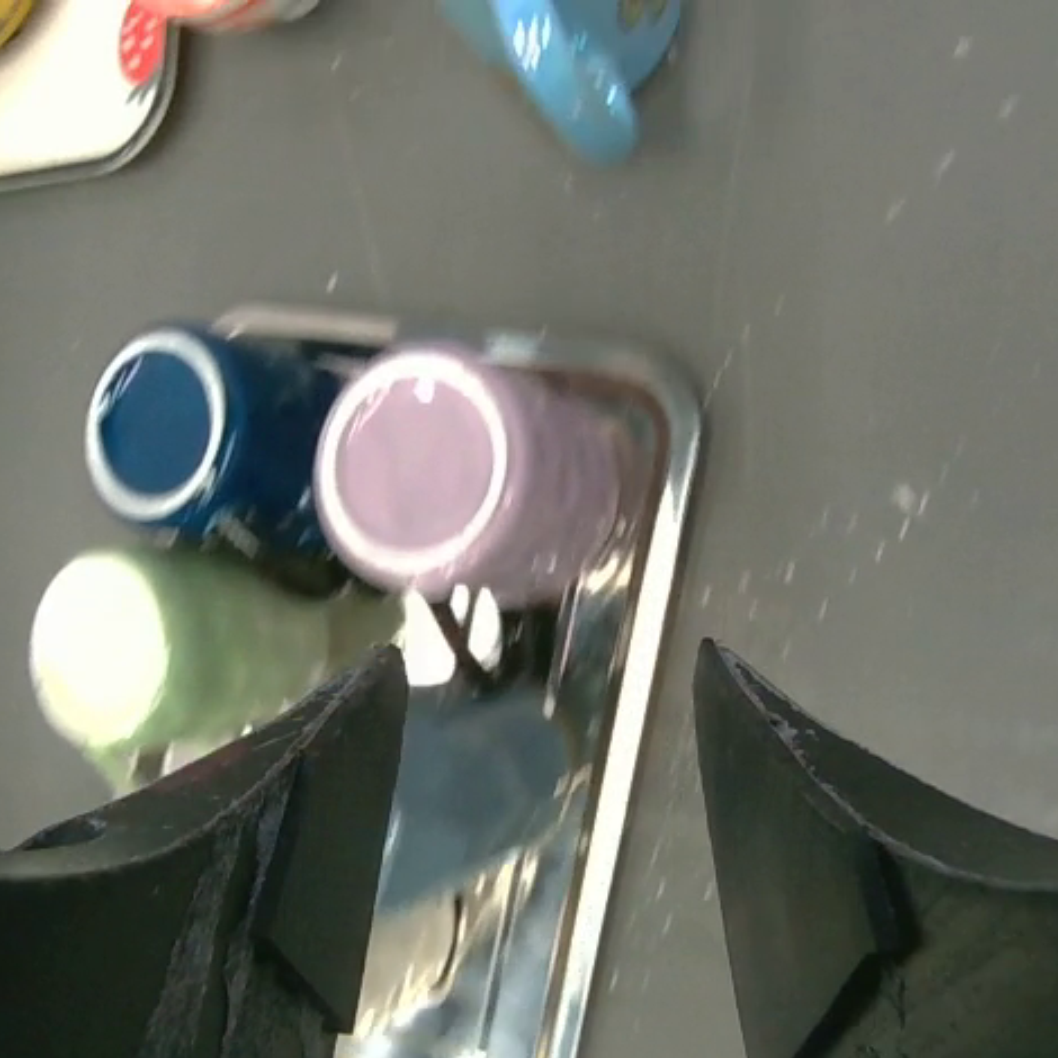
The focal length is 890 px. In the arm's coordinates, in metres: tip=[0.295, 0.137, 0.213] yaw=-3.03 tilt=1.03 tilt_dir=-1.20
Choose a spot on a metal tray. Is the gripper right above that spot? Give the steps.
Metal tray: pixel (505, 1018)
Where the gripper would land: (762, 650)
Error right in the picture: about -0.110 m
Error up in the picture: about -0.154 m
Picture right, in the arm's axes = (cos(yaw), sin(yaw)) = (cos(-3.03), sin(-3.03)) = (-0.994, -0.111)
Picture up, in the arm's axes = (-sin(yaw), cos(yaw)) = (0.111, -0.994)
Move = error right * picture right + error up * picture up = -0.110 * (-0.994, -0.111) + (-0.154) * (0.111, -0.994) = (0.092, 0.165) m
Target = tip + move = (0.295, 0.137) + (0.092, 0.165) = (0.387, 0.302) m
Distance to move = sqrt(0.092^2 + 0.165^2) = 0.189 m
Lined up (within 0.02 m)? 0.189 >= 0.02, so no
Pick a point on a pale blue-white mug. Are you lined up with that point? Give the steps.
Pale blue-white mug: pixel (579, 55)
Where the gripper would land: (762, 650)
Error right in the picture: about -0.037 m
Error up in the picture: about 0.187 m
Picture right, in the arm's axes = (cos(yaw), sin(yaw)) = (cos(-3.03), sin(-3.03)) = (-0.994, -0.111)
Picture up, in the arm's axes = (-sin(yaw), cos(yaw)) = (0.111, -0.994)
Move = error right * picture right + error up * picture up = -0.037 * (-0.994, -0.111) + 0.187 * (0.111, -0.994) = (0.058, -0.182) m
Target = tip + move = (0.295, 0.137) + (0.058, -0.182) = (0.353, -0.045) m
Distance to move = sqrt(0.058^2 + (-0.182)^2) = 0.191 m
Lined up (within 0.02 m)? 0.191 >= 0.02, so no
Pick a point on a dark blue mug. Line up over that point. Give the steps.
Dark blue mug: pixel (203, 422)
Where the gripper would land: (762, 650)
Error right in the picture: about -0.189 m
Error up in the picture: about 0.084 m
Picture right, in the arm's axes = (cos(yaw), sin(yaw)) = (cos(-3.03), sin(-3.03)) = (-0.994, -0.111)
Picture up, in the arm's axes = (-sin(yaw), cos(yaw)) = (0.111, -0.994)
Move = error right * picture right + error up * picture up = -0.189 * (-0.994, -0.111) + 0.084 * (0.111, -0.994) = (0.197, -0.063) m
Target = tip + move = (0.295, 0.137) + (0.197, -0.063) = (0.492, 0.074) m
Distance to move = sqrt(0.197^2 + (-0.063)^2) = 0.207 m
Already lined up (within 0.02 m)? 0.207 >= 0.02, so no
